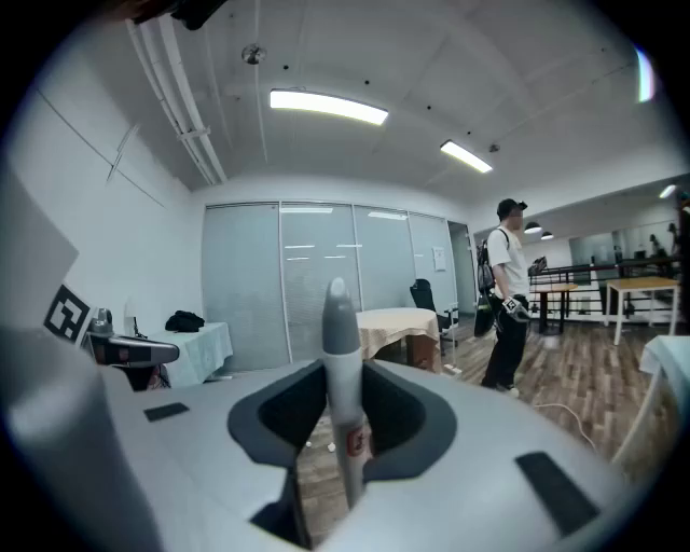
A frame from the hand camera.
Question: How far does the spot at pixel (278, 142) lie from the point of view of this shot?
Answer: From the viewpoint of this photo, the spot at pixel (278, 142) is 6.9 ft away.

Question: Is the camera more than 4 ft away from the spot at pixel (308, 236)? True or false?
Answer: True

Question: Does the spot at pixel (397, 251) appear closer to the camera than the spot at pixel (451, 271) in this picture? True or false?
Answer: True

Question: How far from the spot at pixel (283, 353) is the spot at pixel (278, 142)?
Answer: The spot at pixel (278, 142) and the spot at pixel (283, 353) sit about 10.7 ft from each other.

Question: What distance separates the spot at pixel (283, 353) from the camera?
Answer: The photo places the spot at pixel (283, 353) at a depth of 6.5 ft.

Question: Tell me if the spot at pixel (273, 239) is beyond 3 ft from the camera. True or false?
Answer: True

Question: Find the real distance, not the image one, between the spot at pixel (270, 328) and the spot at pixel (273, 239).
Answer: The estimated distance from the spot at pixel (273, 239) to the spot at pixel (270, 328) is 3.9 ft.

